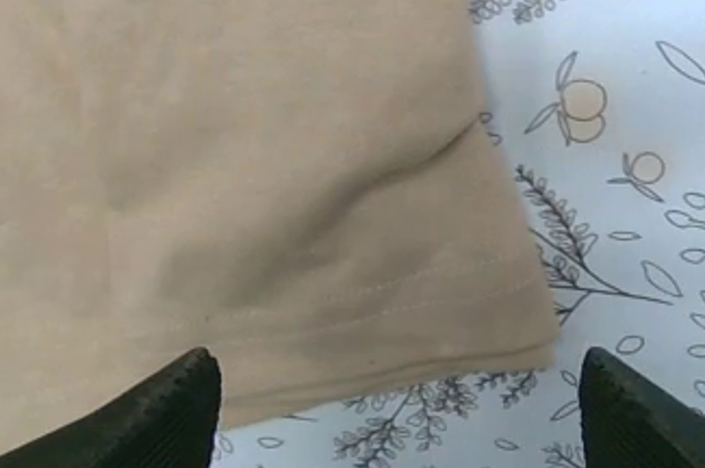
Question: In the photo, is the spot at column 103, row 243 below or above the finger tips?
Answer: Above.

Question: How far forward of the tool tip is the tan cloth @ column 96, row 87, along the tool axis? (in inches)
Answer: 3.1 inches.

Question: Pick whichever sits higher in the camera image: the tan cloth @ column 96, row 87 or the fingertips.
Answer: The tan cloth @ column 96, row 87.

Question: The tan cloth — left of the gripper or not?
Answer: Yes.

